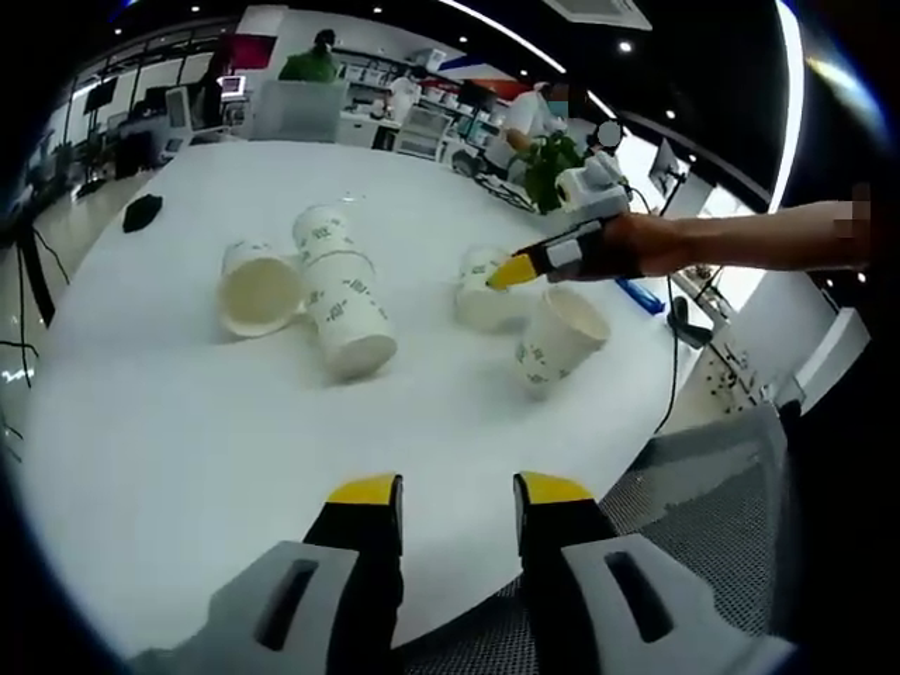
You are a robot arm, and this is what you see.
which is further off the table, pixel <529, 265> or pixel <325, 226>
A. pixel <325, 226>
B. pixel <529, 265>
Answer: B
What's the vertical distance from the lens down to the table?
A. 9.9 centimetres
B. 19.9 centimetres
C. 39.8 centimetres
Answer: B
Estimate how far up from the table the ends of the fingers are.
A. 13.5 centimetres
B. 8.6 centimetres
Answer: B
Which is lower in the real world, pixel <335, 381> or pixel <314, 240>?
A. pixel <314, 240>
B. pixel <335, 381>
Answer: B
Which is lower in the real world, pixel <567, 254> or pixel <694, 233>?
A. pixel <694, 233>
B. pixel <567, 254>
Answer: B
